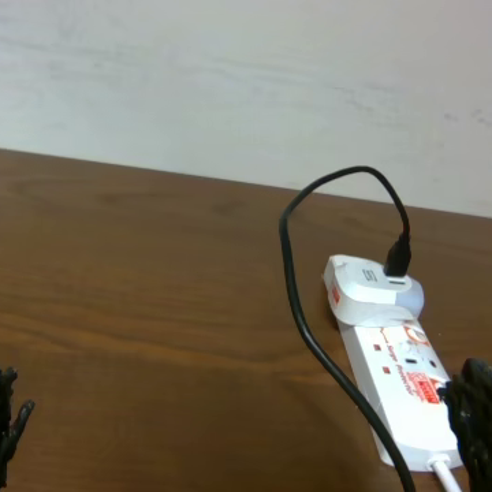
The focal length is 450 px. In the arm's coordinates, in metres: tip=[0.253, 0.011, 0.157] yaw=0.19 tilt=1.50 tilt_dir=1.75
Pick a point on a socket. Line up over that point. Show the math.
Socket: at (399, 372)
Where the gripper would land: below the image
Gap right in the image ≈ 0.140 m
Gap up in the image ≈ 0.162 m
Image right, in the arm's axes = (cos(yaw), sin(yaw)) = (cos(0.19), sin(0.19)) = (0.982, 0.189)
Image up, in the arm's axes = (-sin(yaw), cos(yaw)) = (-0.189, 0.982)
Move = gap right × image right + gap up × image up = 0.140 × (0.982, 0.189) + 0.162 × (-0.189, 0.982) = (0.107, 0.186) m
Goal = tip + move = (0.253, 0.011) + (0.107, 0.186) = (0.360, 0.197) m
Length of the move = √(0.107² + 0.186²) = 0.215 m
Lined up before moving (within 0.02 m)? 0.215 ≥ 0.02, so no
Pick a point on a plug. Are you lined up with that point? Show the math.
Plug: at (399, 256)
Where the gripper would land: below the image
Gap right in the image ≈ 0.146 m
Gap up in the image ≈ 0.232 m
Image right, in the arm's axes = (cos(yaw), sin(yaw)) = (cos(0.19), sin(0.19)) = (0.982, 0.189)
Image up, in the arm's axes = (-sin(yaw), cos(yaw)) = (-0.189, 0.982)
Move = gap right × image right + gap up × image up = 0.146 × (0.982, 0.189) + 0.232 × (-0.189, 0.982) = (0.100, 0.255) m
Goal = tip + move = (0.253, 0.011) + (0.100, 0.255) = (0.353, 0.266) m
Length of the move = √(0.100² + 0.255²) = 0.274 m
Lined up (within 0.02 m)? 0.274 ≥ 0.02, so no
